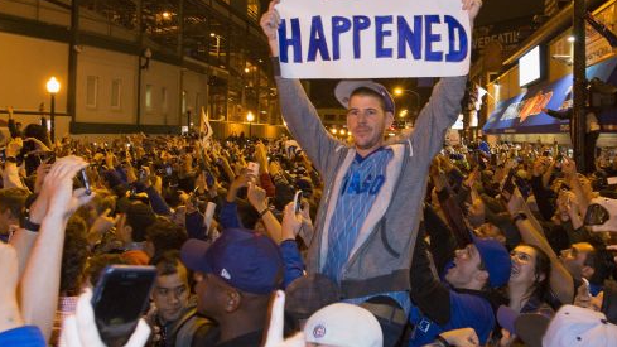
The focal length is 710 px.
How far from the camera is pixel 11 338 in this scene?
180 cm

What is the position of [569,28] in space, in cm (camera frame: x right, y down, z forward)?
(1032, -575, 2735)

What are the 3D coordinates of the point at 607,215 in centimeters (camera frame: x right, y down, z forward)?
(176, 24, 404)

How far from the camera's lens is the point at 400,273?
3.71m

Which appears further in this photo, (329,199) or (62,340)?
(329,199)

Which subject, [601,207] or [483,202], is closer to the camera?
[601,207]

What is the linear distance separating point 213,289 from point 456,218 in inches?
113

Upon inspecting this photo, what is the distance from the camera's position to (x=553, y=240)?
7.84 metres

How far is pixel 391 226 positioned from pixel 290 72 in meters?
1.30

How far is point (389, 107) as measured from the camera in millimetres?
4123

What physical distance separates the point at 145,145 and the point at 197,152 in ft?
32.6

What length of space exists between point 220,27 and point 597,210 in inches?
2592

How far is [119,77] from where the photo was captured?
1787 inches

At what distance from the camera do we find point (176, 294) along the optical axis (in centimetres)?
510

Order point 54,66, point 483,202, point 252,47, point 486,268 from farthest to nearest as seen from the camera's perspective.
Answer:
point 252,47, point 54,66, point 483,202, point 486,268

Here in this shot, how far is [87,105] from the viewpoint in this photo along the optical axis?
42.0 metres

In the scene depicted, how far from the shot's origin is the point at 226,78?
7049 cm

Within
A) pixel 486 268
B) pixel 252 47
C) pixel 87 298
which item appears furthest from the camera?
pixel 252 47

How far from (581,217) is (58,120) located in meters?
35.9

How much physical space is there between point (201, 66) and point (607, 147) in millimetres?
44188

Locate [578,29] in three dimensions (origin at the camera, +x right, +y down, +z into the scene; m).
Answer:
(4.91, -2.62, 12.56)

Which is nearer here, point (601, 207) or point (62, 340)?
point (62, 340)

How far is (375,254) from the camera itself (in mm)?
3730
